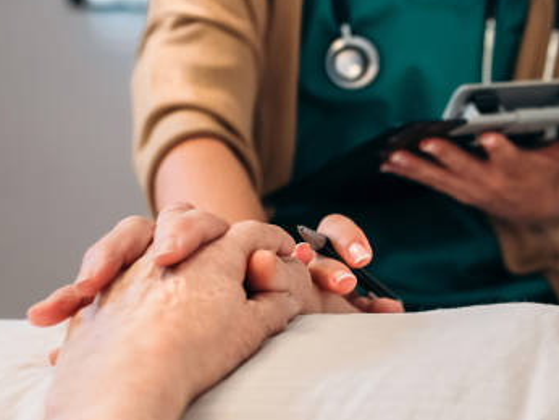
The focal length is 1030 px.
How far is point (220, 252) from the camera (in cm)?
50.7
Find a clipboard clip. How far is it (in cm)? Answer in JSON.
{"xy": [525, 109], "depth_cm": 73.2}
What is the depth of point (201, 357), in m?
0.451
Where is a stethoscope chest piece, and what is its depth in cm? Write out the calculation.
Location: (351, 60)
Edges: (343, 25), (359, 88)
Apparent size = √((359 - 343)² + (88 - 25)²) = 65 px
Real size ≈ 5.6 cm
Distance = focal length · real size / apparent size = 1030 · 5.6 / 65 = 88.7 cm
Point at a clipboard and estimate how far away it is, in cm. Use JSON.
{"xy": [464, 126], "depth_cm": 70.7}
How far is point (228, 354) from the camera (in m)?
0.465
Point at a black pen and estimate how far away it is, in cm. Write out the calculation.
Location: (330, 252)
Edges: (298, 226), (399, 299)
Apparent size = √((399 - 298)² + (299 - 226)²) = 125 px
Real size ≈ 7.5 cm
Distance = focal length · real size / apparent size = 1030 · 7.5 / 125 = 61.8 cm
